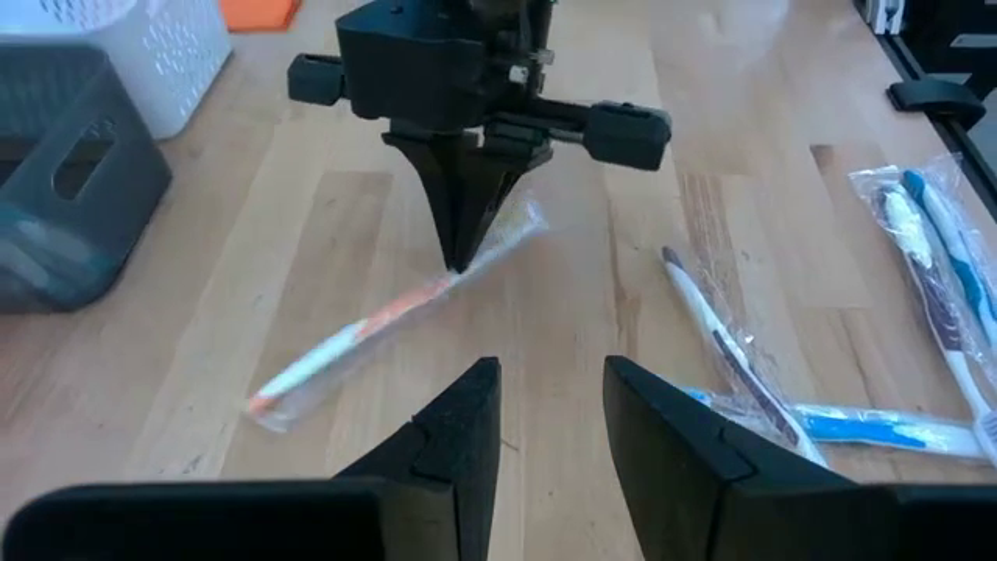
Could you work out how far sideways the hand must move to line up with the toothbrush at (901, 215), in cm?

About 22.5 cm right, I think.

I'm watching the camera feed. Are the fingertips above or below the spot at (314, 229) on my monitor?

In the shot, the fingertips are below the spot at (314, 229).

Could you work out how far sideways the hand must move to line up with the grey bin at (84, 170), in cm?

About 24.0 cm left, I think.

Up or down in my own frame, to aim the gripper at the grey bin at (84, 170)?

Move up.

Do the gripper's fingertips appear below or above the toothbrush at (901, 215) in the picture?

In the picture, the gripper's fingertips are below the toothbrush at (901, 215).

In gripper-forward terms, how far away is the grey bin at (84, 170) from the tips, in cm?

Around 18.1 cm to go.

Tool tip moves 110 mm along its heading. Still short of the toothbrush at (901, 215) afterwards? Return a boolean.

true

